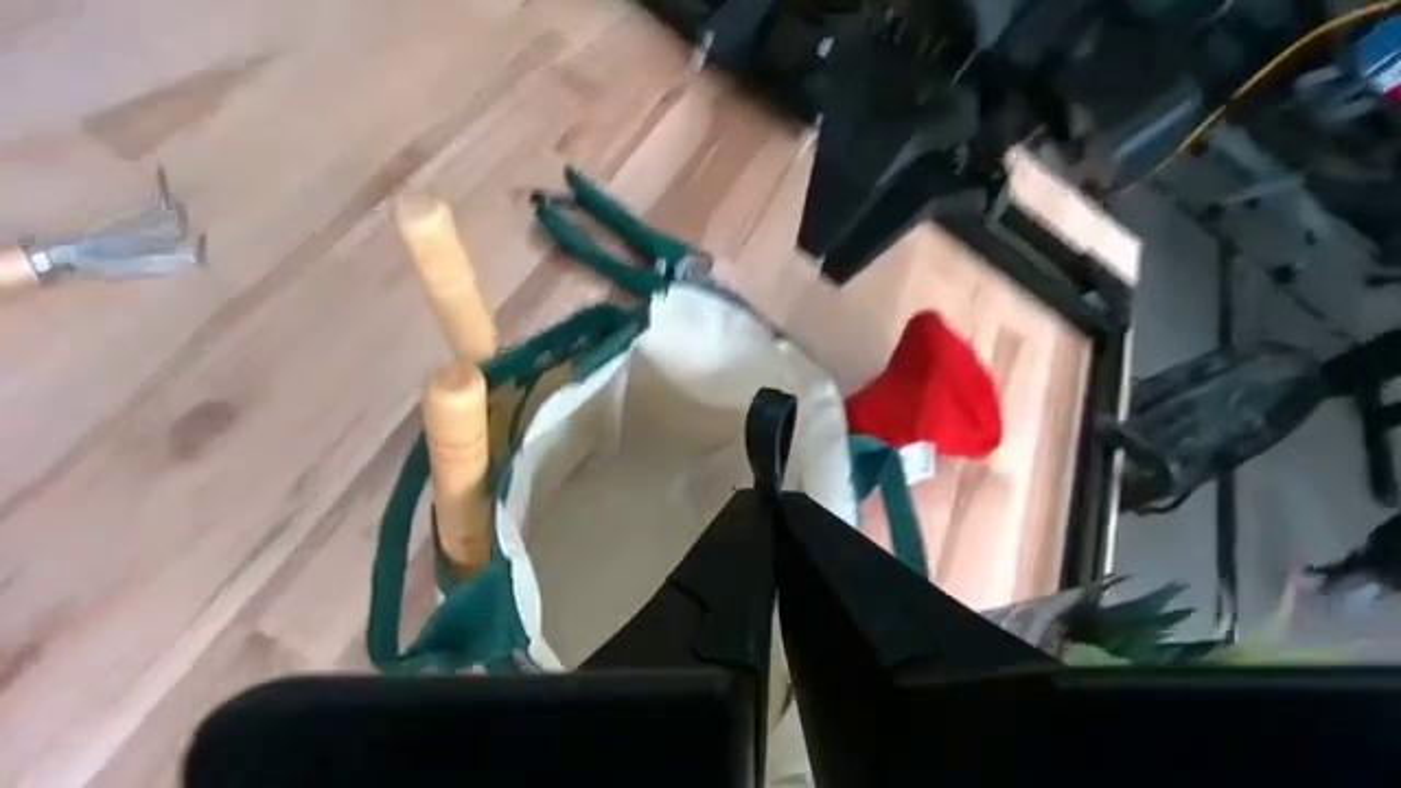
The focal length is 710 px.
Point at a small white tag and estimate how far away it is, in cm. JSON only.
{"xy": [922, 458], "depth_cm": 39.7}
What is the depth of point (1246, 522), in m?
2.101
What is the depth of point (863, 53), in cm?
24.9
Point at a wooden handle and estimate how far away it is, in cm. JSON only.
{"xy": [425, 222], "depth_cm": 19.1}
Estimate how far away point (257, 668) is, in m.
0.286
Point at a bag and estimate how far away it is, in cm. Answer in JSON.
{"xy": [609, 528], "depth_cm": 37.3}
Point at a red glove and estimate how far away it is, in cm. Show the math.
Location: (927, 401)
Edge pixels: (887, 367), (992, 450)
Span in pixels = sqrt((992 - 887)**2 + (450 - 367)**2) = 134 px
Physical span ~ 8.7 cm
Distance = focal length * physical span / span in pixels = 710 * 8.7 / 134 = 46.1 cm
